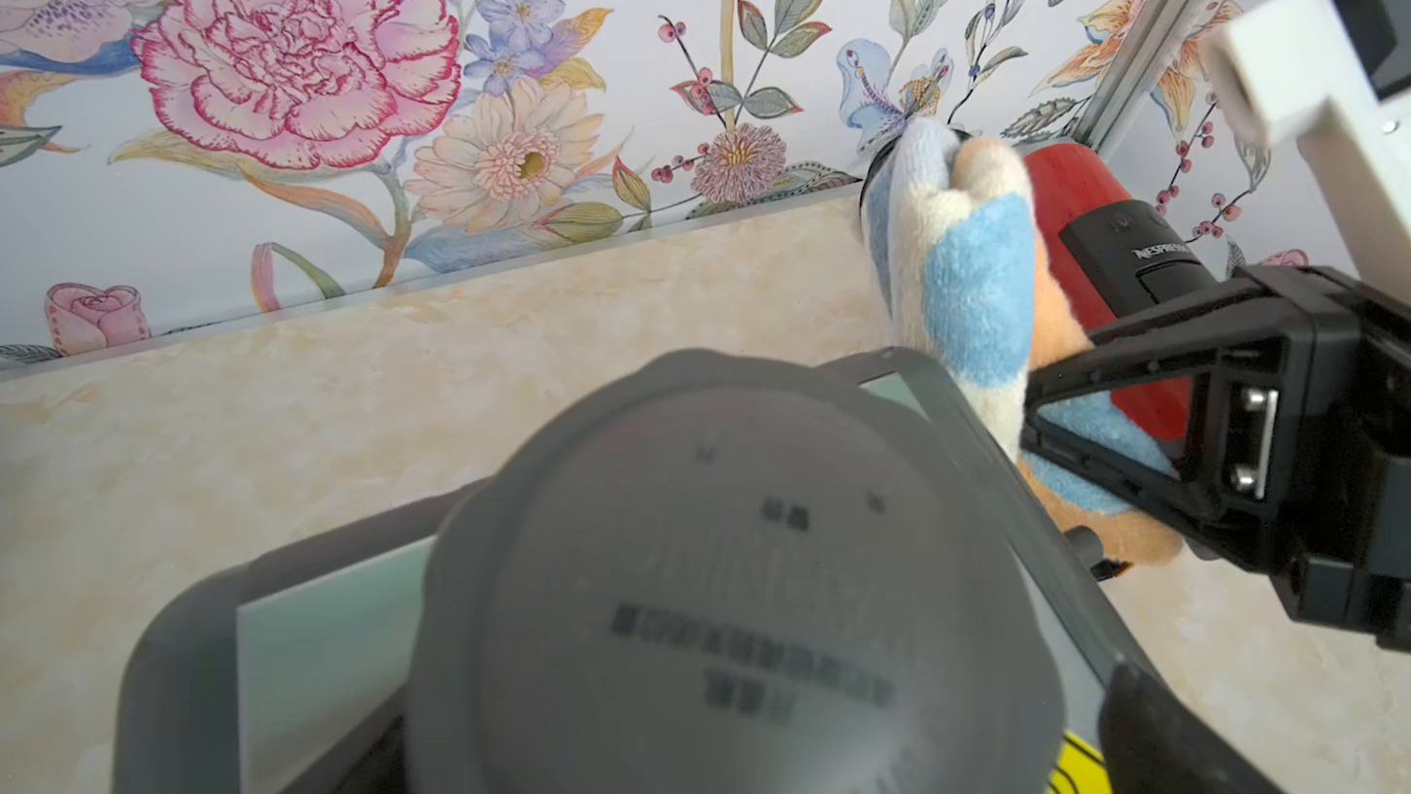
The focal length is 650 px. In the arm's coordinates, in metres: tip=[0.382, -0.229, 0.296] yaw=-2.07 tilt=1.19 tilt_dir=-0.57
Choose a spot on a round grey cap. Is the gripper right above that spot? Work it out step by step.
Round grey cap: at (727, 654)
Spot straight below the gripper: (785, 706)
Offset right in the image ≈ -0.013 m
Offset up in the image ≈ -0.006 m (as if seen from straight overhead; perspective puts the point's pixel above the landing spot)
Image right, in the arm's axes = (cos(yaw), sin(yaw)) = (cos(-2.07), sin(-2.07)) = (-0.479, -0.878)
Image up, in the arm's axes = (-sin(yaw), cos(yaw)) = (0.878, -0.479)
Move = offset right × image right + offset up × image up = -0.013 × (-0.479, -0.878) + (-0.006) × (0.878, -0.479) = (0.001, 0.014) m
Target = tip + move = (0.382, -0.229) + (0.001, 0.014) = (0.383, -0.215) m
Distance to move = √(0.001² + 0.014²) = 0.014 m
Lined up (within 0.02 m)? 0.014 < 0.02, so yes
